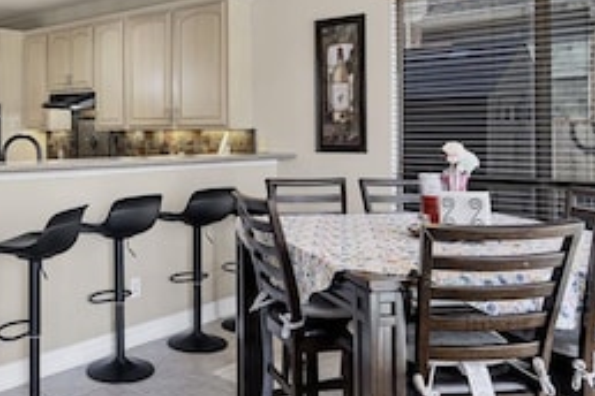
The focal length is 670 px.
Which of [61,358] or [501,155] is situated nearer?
[61,358]

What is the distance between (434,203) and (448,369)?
75cm

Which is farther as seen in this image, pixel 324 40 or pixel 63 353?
pixel 324 40

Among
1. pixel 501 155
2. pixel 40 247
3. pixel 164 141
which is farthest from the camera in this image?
pixel 164 141

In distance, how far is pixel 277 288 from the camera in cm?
252

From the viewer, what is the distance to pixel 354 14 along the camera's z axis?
475cm

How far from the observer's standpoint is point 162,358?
3846 millimetres

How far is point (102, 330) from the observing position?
3.77 m

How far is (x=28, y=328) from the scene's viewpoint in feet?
10.3

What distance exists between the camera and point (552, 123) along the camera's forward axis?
426 cm

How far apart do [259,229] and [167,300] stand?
2001mm

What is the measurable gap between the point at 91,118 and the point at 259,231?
4054 mm

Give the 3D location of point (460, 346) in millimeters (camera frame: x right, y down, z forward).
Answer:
(419, 399, 2050)

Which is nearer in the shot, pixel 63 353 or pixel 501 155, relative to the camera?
pixel 63 353

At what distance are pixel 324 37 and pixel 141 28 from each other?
1659 millimetres

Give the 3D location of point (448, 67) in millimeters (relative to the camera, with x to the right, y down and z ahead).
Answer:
(916, -849, 4537)

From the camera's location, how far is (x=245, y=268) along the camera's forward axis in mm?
3103

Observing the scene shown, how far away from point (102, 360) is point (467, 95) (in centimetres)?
275

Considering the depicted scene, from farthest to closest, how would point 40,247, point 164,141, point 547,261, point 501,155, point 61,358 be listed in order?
point 164,141 → point 501,155 → point 61,358 → point 40,247 → point 547,261

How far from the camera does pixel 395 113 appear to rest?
471 cm

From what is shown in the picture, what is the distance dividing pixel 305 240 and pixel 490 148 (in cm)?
228

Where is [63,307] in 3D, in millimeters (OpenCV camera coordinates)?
(-1272, 596, 3520)

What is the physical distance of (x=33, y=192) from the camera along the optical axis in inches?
127
